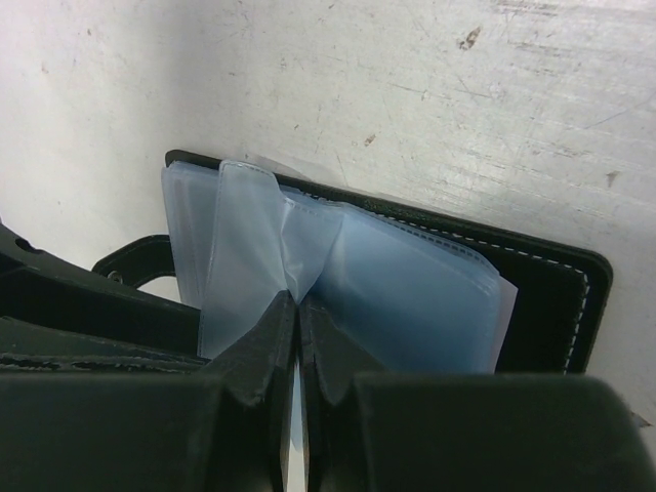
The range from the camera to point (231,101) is 5.8 in.
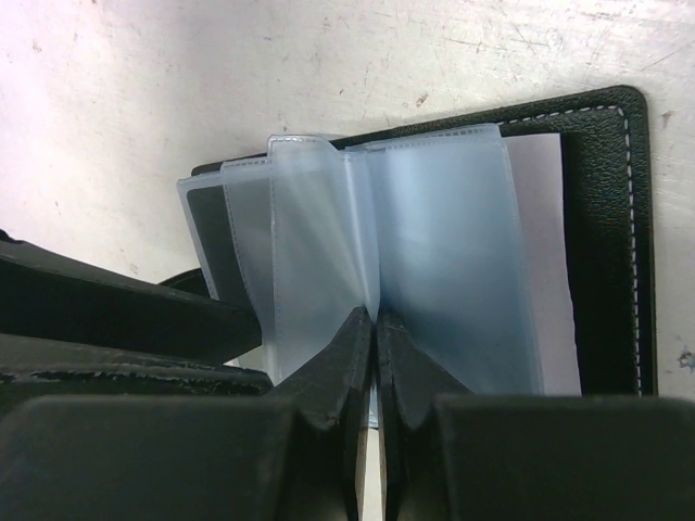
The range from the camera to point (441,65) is 4.3 in.
